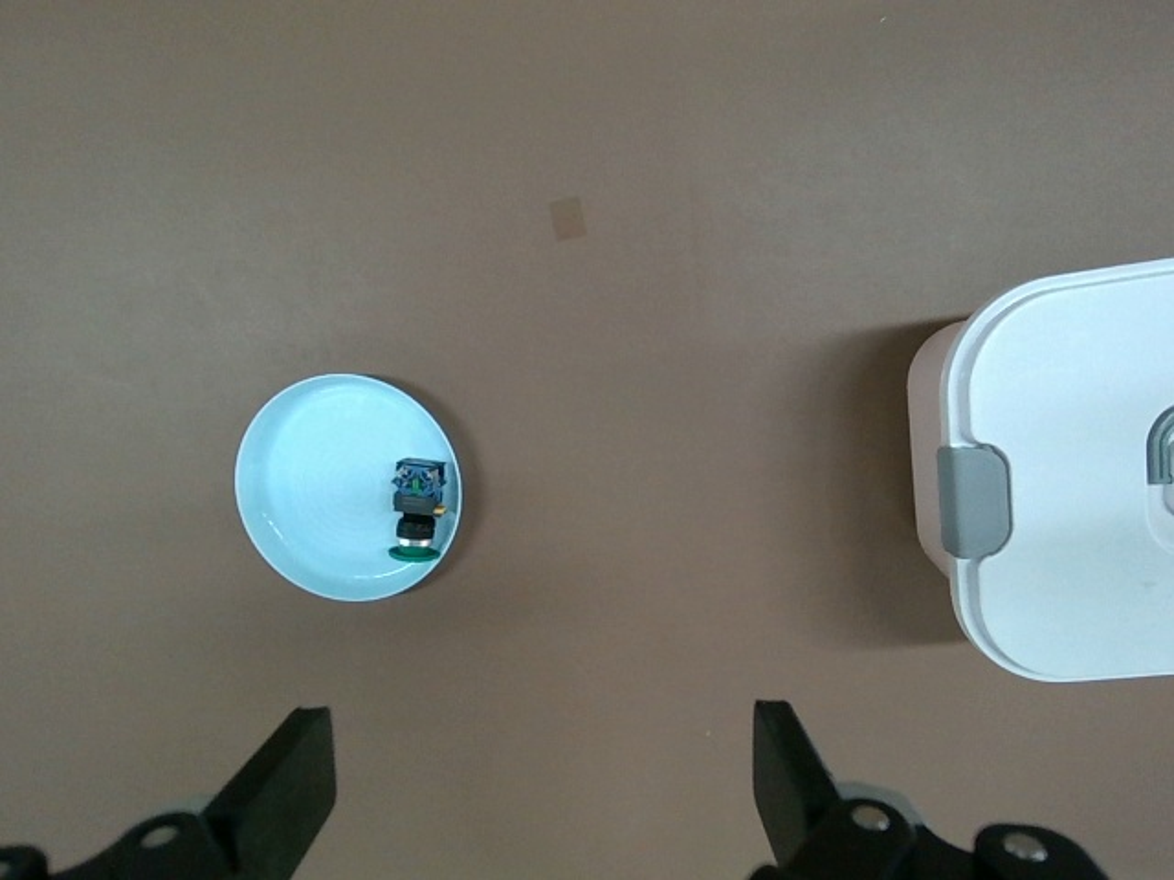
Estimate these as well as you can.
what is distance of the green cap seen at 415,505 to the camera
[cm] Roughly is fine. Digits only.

55

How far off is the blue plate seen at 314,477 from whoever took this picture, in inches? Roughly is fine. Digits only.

23

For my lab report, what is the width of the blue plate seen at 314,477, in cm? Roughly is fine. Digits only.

19

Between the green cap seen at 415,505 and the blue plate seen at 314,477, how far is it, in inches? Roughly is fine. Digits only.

4

